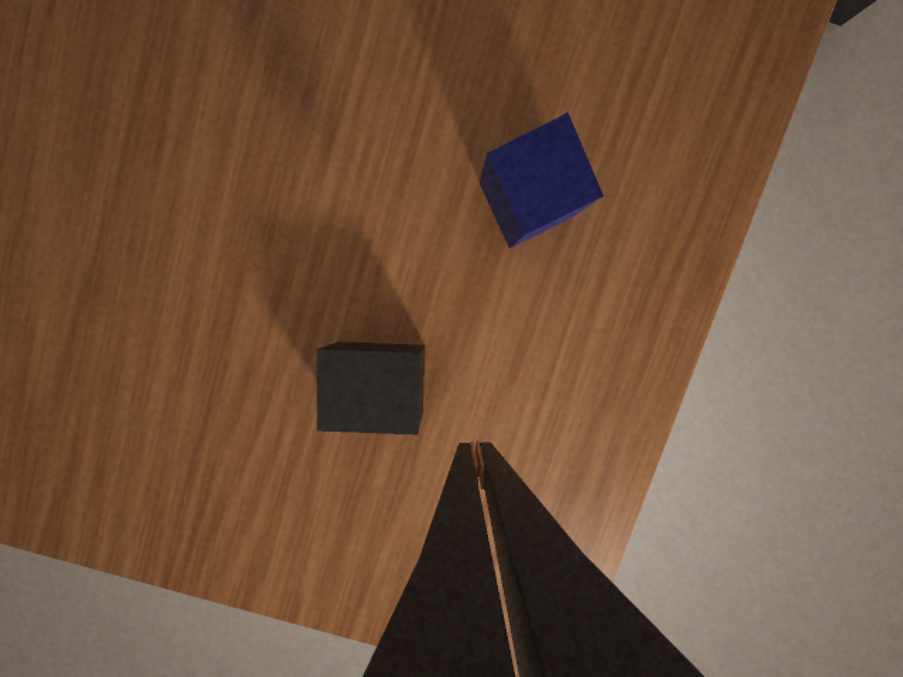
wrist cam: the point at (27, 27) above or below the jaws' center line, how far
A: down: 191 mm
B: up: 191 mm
B
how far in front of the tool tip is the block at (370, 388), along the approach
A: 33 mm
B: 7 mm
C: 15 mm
A
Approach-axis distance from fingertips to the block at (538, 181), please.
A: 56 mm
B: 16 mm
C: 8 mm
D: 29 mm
D
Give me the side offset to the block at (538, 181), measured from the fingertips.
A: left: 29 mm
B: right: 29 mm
B
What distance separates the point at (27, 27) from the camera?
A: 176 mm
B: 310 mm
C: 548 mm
A
